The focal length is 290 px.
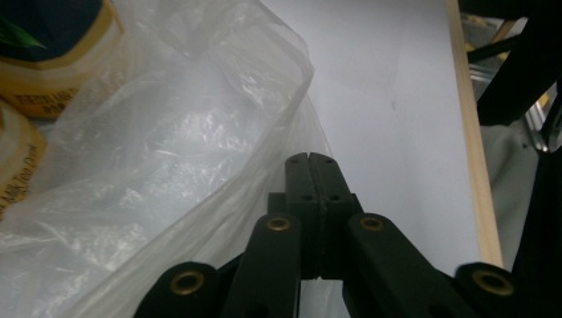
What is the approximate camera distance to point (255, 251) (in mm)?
62

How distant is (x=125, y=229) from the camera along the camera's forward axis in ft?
0.289

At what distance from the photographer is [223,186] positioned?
10.0cm

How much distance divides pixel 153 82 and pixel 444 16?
20.4cm

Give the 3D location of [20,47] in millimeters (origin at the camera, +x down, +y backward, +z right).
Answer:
(-34, -86, -79)

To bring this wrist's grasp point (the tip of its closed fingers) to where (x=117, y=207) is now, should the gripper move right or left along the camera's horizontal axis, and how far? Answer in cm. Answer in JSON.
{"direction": "left", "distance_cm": 6.2}

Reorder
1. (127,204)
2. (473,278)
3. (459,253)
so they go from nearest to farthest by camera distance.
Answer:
(473,278)
(127,204)
(459,253)

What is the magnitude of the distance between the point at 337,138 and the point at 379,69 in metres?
0.060

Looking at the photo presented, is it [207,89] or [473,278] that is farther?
[207,89]

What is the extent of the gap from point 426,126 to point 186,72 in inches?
5.06

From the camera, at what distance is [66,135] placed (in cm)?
11.1

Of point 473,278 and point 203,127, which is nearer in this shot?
point 473,278

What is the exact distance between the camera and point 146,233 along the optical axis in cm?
8.8

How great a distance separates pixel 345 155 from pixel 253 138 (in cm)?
4.7

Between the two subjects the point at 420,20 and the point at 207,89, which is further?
the point at 420,20

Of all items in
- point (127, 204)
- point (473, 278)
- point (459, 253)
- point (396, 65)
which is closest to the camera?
point (473, 278)

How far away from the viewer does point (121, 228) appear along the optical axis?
0.289 feet

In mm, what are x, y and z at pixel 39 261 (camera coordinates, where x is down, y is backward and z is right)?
(35, -97, -82)

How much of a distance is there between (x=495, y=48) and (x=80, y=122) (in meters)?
1.266

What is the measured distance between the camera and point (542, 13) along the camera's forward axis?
0.311 meters

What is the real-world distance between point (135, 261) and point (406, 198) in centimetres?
11.1

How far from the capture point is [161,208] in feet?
0.303

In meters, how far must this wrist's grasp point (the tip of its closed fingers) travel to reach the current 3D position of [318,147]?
0.014

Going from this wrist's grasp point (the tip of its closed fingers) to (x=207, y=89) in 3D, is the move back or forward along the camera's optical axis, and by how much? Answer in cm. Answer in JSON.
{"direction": "forward", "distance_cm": 3.0}

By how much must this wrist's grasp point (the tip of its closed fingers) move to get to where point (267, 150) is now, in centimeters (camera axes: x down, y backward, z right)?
(-0.5, -0.2, -1.5)

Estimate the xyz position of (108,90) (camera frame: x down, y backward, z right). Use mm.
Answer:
(-29, -121, -74)

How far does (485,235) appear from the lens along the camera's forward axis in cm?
12.9
